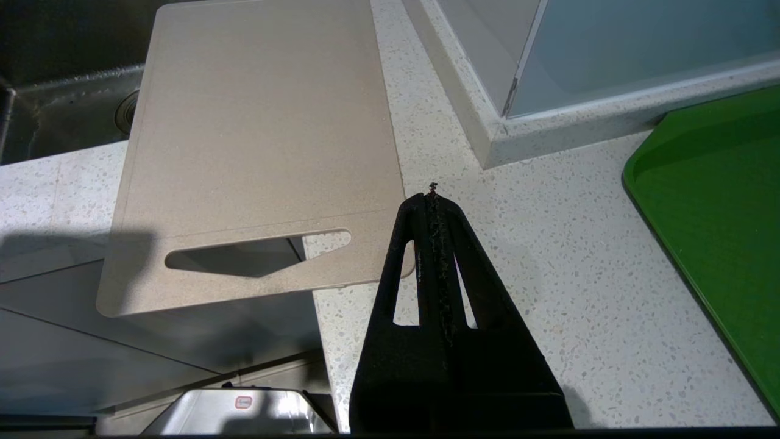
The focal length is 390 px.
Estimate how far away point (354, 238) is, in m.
0.32
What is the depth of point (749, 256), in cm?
31.1
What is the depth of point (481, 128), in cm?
33.2
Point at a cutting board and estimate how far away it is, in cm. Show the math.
Position in the image: (261, 162)
Endpoints: (125, 162), (391, 128)
Size in pixels = sqrt((391 - 125)**2 + (162 - 128)**2) = 268 px
Actual size ~ 24.9 cm
Distance = focal length * actual size / size in pixels = 390 * 24.9 / 268 = 36.2 cm
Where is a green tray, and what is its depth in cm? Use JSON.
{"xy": [702, 168], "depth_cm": 35.1}
